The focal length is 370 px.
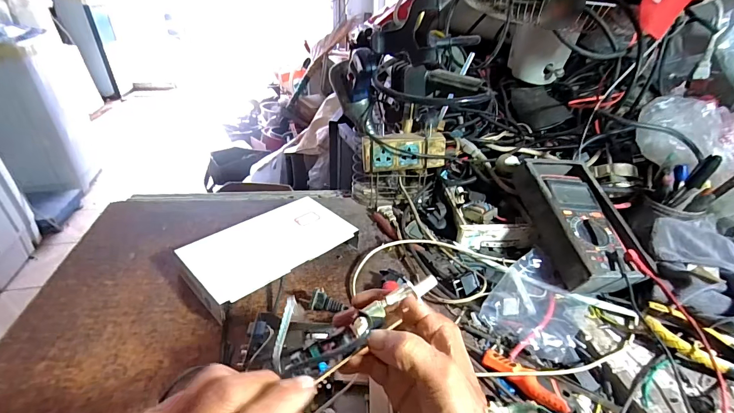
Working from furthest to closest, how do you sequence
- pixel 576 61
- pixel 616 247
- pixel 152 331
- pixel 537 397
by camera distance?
1. pixel 576 61
2. pixel 616 247
3. pixel 152 331
4. pixel 537 397

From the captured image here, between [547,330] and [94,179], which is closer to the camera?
[547,330]

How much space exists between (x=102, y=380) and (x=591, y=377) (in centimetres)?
51.7

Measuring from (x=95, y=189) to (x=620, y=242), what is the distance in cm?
259.4

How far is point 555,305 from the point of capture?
1.555 feet

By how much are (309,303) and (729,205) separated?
615 millimetres

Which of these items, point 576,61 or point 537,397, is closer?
point 537,397

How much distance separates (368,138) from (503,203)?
266 mm

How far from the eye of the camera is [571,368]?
0.410 m

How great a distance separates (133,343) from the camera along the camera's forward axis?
16.27 inches

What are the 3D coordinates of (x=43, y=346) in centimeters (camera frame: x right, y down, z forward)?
(-35.3, 15.3, 40.5)

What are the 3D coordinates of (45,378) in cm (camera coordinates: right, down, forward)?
(-32.4, 17.4, 37.5)

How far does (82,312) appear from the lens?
0.444 meters

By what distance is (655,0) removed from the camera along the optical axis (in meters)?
0.554

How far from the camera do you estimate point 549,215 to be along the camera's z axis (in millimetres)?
522

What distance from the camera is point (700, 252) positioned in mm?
475

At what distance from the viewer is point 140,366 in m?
0.392

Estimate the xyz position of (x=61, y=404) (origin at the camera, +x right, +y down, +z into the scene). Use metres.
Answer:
(-0.294, 0.190, 0.356)

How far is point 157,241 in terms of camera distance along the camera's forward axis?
0.560 m

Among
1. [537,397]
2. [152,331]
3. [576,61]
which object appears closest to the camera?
[537,397]

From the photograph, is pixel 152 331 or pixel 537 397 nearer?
pixel 537 397

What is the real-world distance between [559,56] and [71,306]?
3.211 feet

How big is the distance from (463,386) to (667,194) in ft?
1.742
